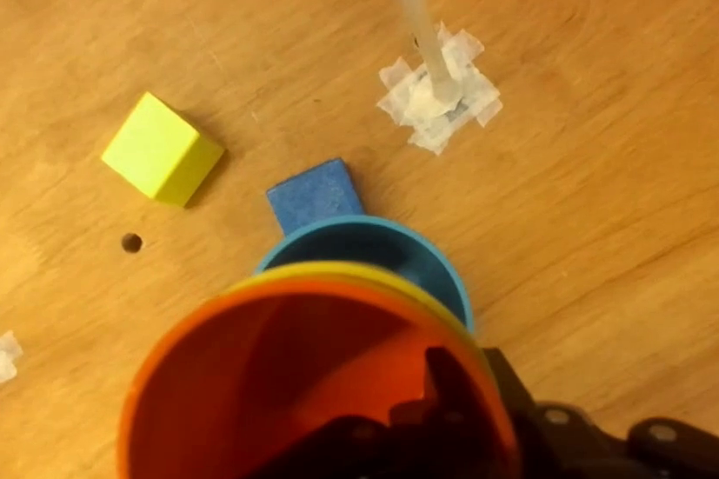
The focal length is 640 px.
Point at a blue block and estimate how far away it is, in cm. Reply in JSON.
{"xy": [312, 196], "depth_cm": 25.7}
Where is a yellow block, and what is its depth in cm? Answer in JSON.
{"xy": [161, 153], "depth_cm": 26.0}
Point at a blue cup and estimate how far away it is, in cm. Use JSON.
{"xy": [369, 240], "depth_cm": 21.9}
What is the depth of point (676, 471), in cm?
11.2
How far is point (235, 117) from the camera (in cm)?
28.5
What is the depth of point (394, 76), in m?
0.28
